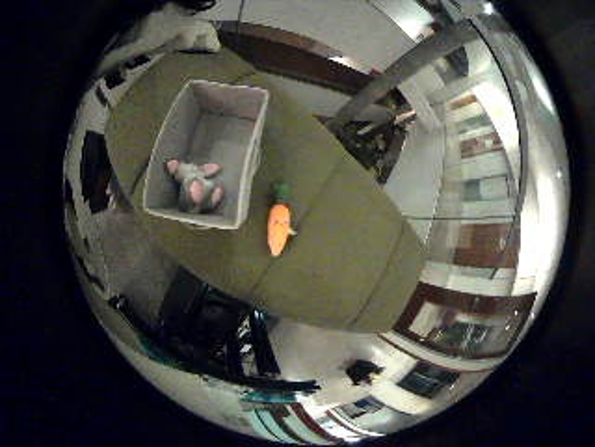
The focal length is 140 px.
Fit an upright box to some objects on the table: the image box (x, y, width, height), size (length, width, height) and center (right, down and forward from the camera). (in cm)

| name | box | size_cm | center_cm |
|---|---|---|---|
| orange carrot toy | [268, 183, 28, 74] | [22.2, 7.7, 6.4] | [-5.4, -1.4, 44.0] |

